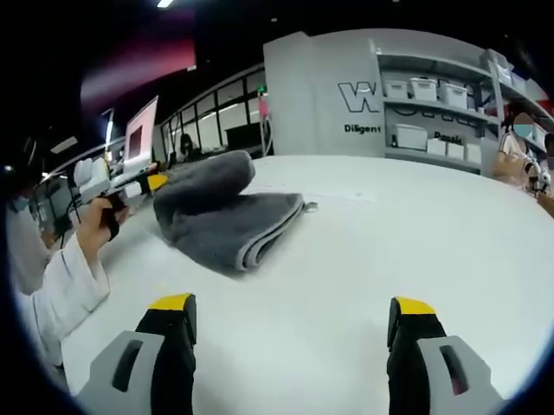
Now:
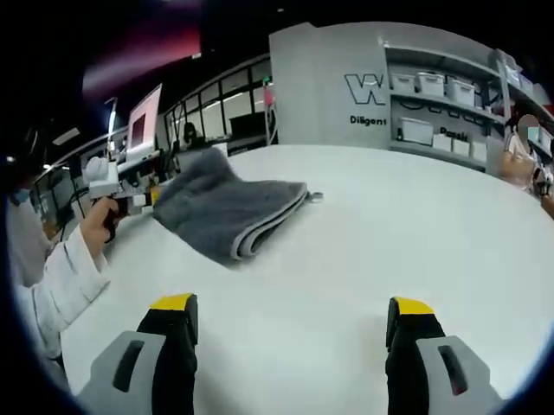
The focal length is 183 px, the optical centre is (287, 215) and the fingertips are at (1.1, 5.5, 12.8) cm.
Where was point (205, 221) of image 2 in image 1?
[206, 234]
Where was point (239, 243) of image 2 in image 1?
[244, 254]
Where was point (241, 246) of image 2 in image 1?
[246, 257]
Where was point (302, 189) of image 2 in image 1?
[298, 200]
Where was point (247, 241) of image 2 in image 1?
[251, 252]
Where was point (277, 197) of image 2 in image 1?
[276, 208]
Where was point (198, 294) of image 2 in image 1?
[197, 294]
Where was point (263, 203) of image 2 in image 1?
[263, 215]
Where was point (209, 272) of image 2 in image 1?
[213, 283]
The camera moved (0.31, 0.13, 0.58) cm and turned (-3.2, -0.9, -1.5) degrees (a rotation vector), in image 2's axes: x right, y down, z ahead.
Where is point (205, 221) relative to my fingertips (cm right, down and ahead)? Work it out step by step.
In image 1: (206, 234)
Lens distortion: small
Corrected for the turn = (206, 234) rotated by (3.2, 0.9, 1.5) degrees = (209, 222)
Disparity in x = 209 - 205 = 4 px, too small to triangulate
Estimated depth ≈ 23.6 cm
Right of the camera ≈ -11.4 cm
Down from the camera ≈ 0.9 cm
From the fingertips = (right, down, depth) - fingertips = (-11.4, 0.9, 23.6) - (1.1, 5.5, 12.8) = (-12.5, -4.6, 10.8) cm
Between the fingers? no
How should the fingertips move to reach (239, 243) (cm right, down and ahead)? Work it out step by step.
In image 1: (244, 254)
Lens distortion: small
Corrected for the turn = (244, 254) rotated by (3.2, 0.9, 1.5) degrees = (247, 242)
Disparity in x = 247 - 239 = 8 px, too small to triangulate
Estimated depth ≈ 18.1 cm
Right of the camera ≈ -4.9 cm
Down from the camera ≈ 2.9 cm
From the fingertips = (right, down, depth) - fingertips = (-4.9, 2.9, 18.1) - (1.1, 5.5, 12.8) = (-6.0, -2.6, 5.3) cm
Between the fingers? no
